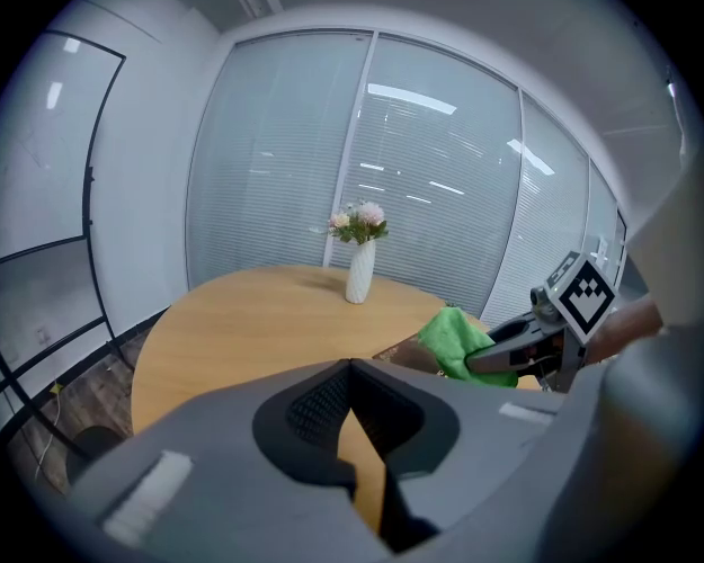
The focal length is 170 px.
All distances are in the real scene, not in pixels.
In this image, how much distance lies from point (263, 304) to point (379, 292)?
0.434 metres

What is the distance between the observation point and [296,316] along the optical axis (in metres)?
0.389

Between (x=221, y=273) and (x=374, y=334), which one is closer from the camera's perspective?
(x=374, y=334)

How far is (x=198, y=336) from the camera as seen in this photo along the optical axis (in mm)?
240

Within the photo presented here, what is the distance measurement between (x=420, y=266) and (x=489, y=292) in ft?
1.820

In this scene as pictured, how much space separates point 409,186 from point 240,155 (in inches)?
39.37

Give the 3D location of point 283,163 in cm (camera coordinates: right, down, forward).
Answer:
(-37.7, -64.4, 78.1)

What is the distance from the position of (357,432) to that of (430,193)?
3.325ft

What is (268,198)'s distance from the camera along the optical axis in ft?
2.745

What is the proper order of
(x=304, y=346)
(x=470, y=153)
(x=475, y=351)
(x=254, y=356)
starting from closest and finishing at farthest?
(x=475, y=351) → (x=254, y=356) → (x=304, y=346) → (x=470, y=153)

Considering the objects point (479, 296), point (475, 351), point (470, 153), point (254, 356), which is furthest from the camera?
point (479, 296)

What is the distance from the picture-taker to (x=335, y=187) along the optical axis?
81.4 cm

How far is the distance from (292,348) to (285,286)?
0.292 m

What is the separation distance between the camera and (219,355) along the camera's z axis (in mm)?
222

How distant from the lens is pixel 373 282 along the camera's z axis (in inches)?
31.27

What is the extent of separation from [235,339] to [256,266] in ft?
2.621

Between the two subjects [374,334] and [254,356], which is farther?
[374,334]

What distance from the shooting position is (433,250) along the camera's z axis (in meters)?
0.898

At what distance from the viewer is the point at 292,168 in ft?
2.587

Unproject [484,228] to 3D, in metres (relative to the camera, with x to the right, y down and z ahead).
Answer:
(0.801, -0.321, 0.845)

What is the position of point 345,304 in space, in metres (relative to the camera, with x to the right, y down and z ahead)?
(-0.021, 0.070, 0.510)

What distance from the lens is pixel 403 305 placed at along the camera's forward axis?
59.2 cm

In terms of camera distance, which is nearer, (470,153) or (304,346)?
(304,346)
